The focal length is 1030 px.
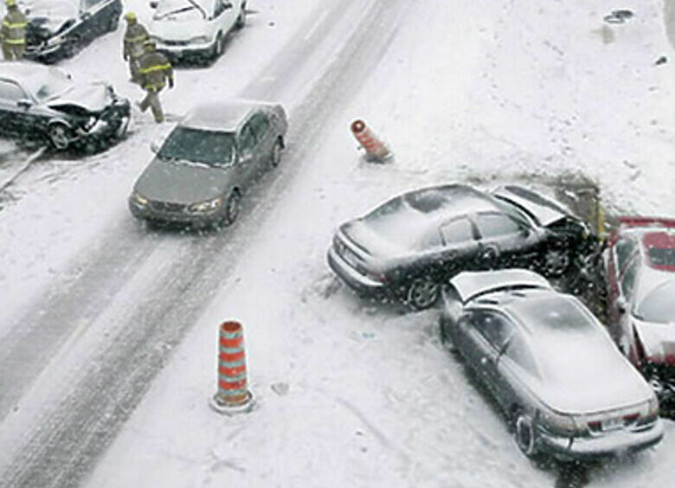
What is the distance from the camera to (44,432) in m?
12.3

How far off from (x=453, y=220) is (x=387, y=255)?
1.18 metres

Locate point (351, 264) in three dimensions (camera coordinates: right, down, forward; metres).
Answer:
(0.21, 0.29, 14.92)

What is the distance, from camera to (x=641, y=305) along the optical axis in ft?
44.8

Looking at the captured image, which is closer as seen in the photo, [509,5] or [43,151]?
[43,151]

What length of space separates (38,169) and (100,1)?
327 inches

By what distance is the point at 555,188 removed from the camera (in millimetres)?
18938

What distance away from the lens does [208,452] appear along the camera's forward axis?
11.8 m

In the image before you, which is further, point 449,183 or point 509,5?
point 509,5

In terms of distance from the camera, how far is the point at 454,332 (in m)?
13.7

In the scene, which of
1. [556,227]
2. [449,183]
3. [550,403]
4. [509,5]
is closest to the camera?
[550,403]

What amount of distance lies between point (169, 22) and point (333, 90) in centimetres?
464

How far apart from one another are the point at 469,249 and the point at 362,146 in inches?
201

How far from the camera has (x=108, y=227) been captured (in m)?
17.2

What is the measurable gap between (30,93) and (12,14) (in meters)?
3.78

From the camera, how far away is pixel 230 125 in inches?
708

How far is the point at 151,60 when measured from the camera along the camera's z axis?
68.1ft

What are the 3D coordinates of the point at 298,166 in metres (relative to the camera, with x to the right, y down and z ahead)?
(-0.74, -1.46, 19.50)

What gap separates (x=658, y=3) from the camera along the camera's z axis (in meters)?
28.5

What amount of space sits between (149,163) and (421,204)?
5488mm

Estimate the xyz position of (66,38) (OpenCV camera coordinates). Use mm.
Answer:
(-6437, -4877, 24516)

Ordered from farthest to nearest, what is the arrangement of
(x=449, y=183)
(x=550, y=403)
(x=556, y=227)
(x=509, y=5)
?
(x=509, y=5) → (x=449, y=183) → (x=556, y=227) → (x=550, y=403)

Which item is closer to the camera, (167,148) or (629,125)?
(167,148)
